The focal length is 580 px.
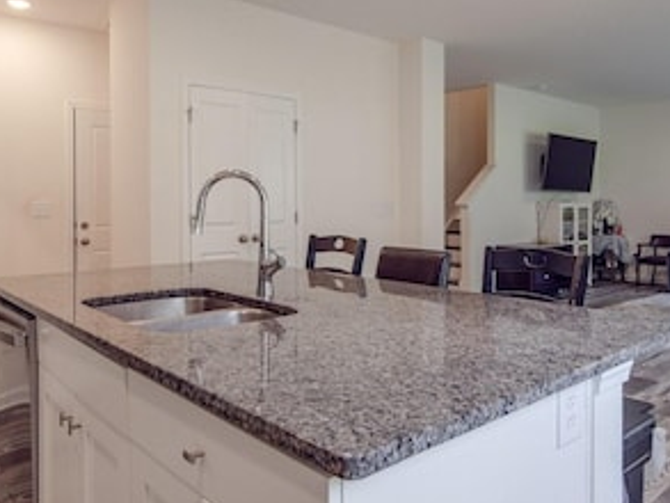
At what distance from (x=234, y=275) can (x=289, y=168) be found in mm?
2184

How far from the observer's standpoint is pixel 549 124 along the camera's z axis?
7606 millimetres

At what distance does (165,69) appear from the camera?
386 centimetres

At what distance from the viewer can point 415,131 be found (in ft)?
16.9

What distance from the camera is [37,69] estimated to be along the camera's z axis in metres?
4.73

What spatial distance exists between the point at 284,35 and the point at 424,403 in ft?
13.4

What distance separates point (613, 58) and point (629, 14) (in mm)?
1425

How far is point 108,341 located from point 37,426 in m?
0.75

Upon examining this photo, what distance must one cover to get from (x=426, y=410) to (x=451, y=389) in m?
0.10

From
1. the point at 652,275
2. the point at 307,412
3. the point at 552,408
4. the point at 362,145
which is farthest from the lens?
the point at 652,275

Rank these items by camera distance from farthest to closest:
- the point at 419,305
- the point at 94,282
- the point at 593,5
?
the point at 593,5 → the point at 94,282 → the point at 419,305

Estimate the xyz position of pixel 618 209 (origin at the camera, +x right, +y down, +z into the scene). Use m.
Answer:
(4.38, -0.67, 8.52)

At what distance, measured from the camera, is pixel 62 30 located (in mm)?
4830

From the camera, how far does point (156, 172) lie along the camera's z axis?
3.90m

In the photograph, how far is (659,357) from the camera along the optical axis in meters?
4.20

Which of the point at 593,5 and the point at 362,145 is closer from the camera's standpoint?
the point at 593,5

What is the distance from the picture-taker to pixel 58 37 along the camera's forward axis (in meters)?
4.82

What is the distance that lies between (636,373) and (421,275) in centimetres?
230

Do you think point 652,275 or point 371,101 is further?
point 652,275

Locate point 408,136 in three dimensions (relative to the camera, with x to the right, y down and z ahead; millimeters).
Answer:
(696, -1074, 5213)

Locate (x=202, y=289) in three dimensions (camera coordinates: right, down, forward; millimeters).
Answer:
(-458, 122, 2161)

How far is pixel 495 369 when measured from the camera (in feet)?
3.48

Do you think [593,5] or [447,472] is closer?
[447,472]
